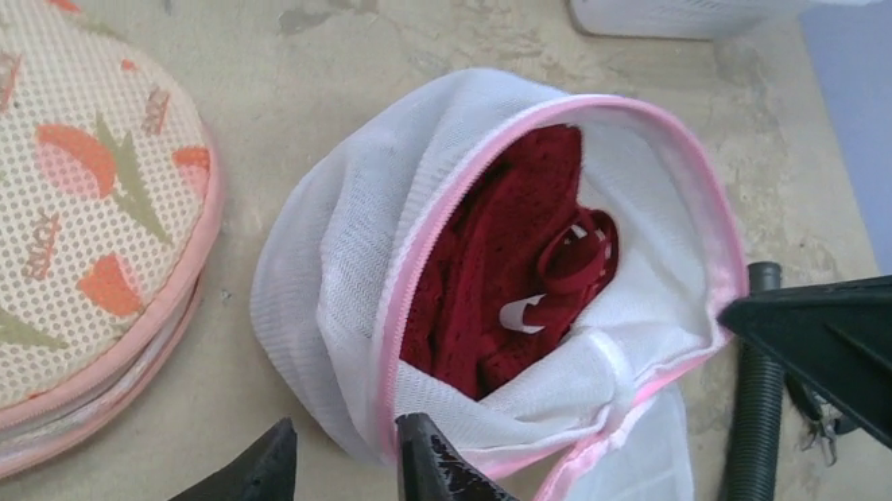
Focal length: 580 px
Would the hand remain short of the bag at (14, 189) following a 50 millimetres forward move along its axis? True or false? true
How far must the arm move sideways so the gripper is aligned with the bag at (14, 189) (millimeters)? left: 111
